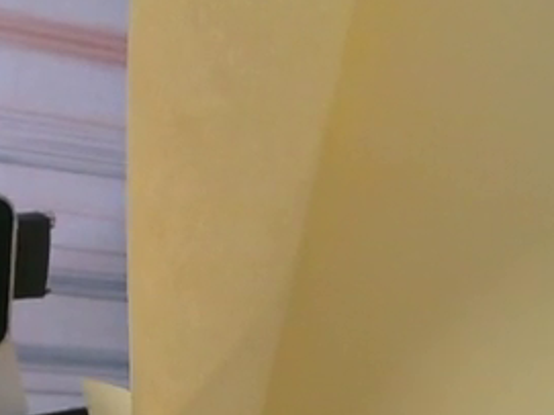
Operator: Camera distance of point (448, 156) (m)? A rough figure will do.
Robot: The camera is 0.28 m from point (448, 156).
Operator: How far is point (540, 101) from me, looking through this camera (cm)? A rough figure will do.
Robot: Roughly 28 cm from the viewpoint.
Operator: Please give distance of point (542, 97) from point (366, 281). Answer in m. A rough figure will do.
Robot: Straight line: 0.08 m.
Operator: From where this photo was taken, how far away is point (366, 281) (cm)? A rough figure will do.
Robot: 28 cm or so.
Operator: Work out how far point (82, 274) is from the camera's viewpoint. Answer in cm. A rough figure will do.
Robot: Roughly 73 cm.
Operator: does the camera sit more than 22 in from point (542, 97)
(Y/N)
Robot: N.
